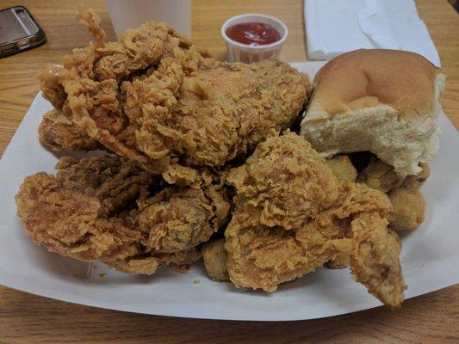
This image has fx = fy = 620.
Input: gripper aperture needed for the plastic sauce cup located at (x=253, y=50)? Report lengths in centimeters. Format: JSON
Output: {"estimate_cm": 5}
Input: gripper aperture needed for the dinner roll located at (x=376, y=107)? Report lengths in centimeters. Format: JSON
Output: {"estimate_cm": 7}
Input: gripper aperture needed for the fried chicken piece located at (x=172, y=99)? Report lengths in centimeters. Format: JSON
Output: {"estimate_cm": 8}
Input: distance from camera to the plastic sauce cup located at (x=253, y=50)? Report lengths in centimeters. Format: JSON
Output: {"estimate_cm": 52}
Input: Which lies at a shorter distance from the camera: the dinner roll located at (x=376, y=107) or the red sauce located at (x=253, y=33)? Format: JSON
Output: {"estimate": "dinner roll"}
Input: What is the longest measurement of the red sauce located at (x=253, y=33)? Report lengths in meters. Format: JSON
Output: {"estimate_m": 0.05}
